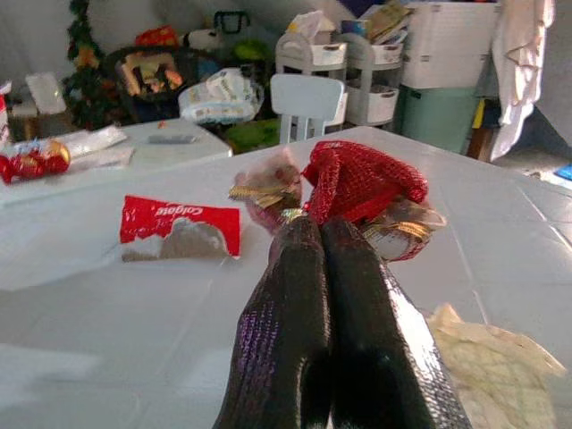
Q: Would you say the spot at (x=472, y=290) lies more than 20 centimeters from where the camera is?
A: yes
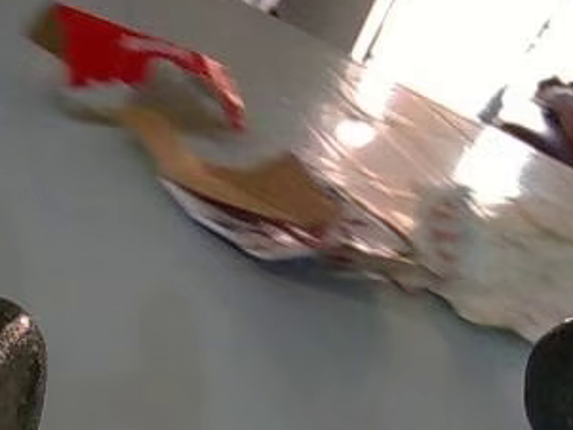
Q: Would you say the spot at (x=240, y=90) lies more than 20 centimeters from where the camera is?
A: yes
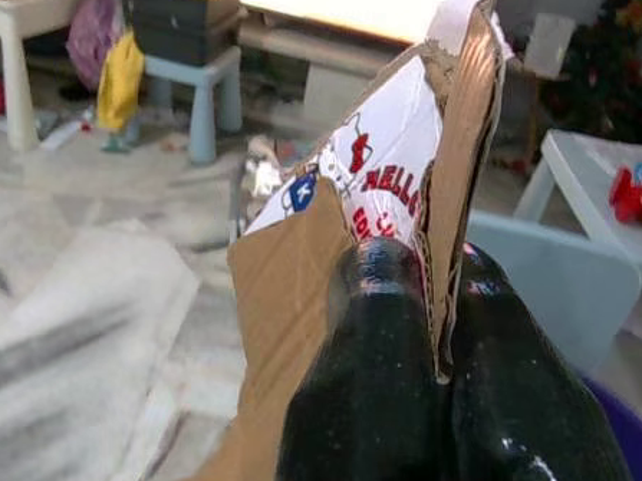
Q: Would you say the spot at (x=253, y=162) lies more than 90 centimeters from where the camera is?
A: yes
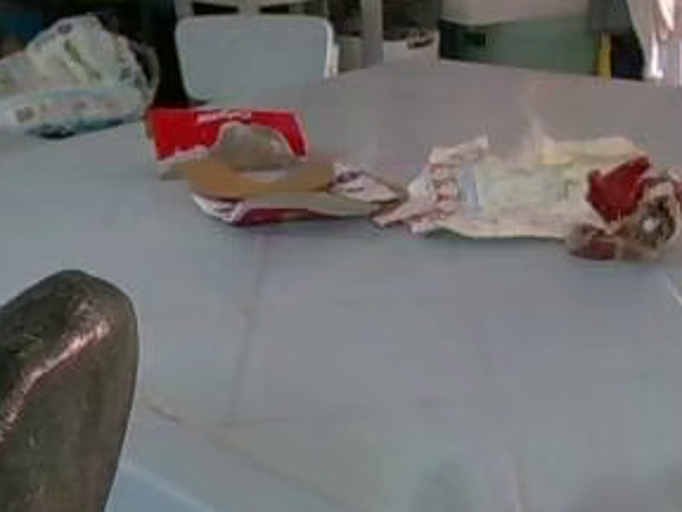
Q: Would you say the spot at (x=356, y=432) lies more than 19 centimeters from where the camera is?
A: yes
